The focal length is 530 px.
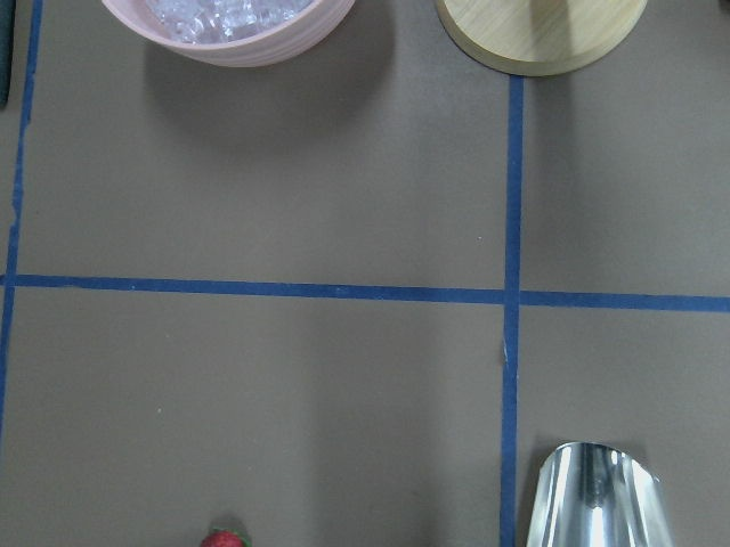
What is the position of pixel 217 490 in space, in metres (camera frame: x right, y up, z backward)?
(-0.111, -0.162, -0.391)

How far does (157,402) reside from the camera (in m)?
0.404

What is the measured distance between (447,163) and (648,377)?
0.198 metres

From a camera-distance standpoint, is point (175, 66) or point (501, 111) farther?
point (175, 66)

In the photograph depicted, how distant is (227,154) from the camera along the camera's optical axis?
409 millimetres

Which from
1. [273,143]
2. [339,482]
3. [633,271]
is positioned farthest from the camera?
[273,143]

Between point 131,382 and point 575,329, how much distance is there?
13.03 inches

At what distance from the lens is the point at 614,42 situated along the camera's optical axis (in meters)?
0.360

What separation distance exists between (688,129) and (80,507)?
523mm

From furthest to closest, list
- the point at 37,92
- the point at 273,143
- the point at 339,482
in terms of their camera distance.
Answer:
the point at 37,92 > the point at 273,143 > the point at 339,482

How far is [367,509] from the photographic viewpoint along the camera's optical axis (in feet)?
1.217

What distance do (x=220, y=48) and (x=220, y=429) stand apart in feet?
0.868

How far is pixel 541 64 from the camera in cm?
36.4

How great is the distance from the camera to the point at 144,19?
1.145 feet

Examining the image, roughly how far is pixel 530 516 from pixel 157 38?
392 mm

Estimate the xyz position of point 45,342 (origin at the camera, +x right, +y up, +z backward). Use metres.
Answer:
(-0.260, -0.057, -0.425)

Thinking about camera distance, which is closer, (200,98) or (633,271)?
(633,271)

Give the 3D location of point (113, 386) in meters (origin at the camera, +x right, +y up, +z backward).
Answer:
(-0.198, -0.090, -0.412)

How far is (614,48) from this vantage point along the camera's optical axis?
1.198 feet

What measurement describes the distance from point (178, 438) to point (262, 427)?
6.8cm

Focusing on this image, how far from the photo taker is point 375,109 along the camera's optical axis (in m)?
0.391

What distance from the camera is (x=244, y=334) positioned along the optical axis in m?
0.396
